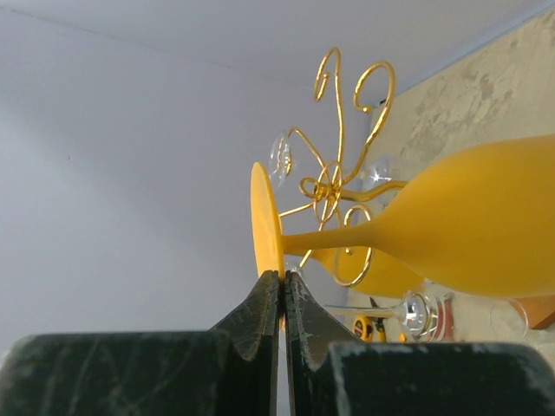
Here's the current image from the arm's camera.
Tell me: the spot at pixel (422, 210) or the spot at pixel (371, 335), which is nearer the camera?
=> spot at pixel (422, 210)
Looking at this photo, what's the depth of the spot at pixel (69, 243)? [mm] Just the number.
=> 828
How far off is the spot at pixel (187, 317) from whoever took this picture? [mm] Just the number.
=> 878
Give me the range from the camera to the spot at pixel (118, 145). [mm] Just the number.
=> 858
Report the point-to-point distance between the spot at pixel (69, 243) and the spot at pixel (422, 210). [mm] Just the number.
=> 842
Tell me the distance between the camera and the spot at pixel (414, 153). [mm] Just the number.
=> 775
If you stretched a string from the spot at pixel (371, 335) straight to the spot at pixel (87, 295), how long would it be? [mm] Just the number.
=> 628
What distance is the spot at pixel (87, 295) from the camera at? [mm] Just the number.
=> 831
